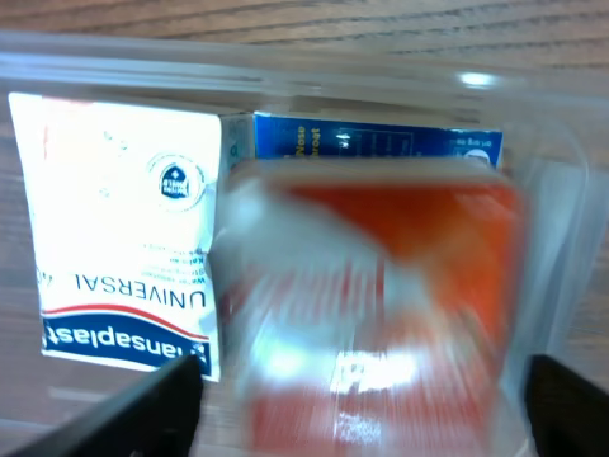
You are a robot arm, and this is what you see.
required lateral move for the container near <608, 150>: right
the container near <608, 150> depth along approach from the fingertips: 9.8 centimeters
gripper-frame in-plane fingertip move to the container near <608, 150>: 10.4 centimeters right, 2.9 centimeters up
